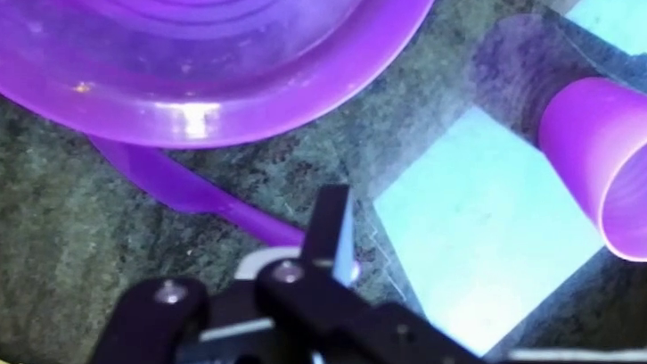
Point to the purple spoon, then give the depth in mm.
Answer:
[192,188], 335 mm

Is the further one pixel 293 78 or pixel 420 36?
pixel 420 36

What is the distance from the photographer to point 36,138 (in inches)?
12.25

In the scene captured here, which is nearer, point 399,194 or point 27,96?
point 27,96

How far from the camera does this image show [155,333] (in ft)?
0.34

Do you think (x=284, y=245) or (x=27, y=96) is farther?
(x=284, y=245)

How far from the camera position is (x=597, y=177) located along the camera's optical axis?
0.29m

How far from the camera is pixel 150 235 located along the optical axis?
34.7cm

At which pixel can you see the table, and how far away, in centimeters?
(51, 211), 33.1 centimeters

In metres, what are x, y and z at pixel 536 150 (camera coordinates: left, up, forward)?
(-0.124, 0.018, 0.367)

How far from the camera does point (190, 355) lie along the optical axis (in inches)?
4.09

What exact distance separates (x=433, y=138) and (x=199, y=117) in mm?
146

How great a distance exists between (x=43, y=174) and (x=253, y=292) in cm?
23.6

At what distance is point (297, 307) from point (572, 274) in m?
0.36

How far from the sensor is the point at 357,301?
0.11 metres

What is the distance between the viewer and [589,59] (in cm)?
34.3

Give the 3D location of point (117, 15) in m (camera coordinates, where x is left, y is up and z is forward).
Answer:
(0.073, 0.060, 0.242)

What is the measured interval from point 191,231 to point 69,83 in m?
0.13

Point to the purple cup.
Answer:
[585,131]

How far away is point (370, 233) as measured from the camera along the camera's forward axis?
1.227 ft
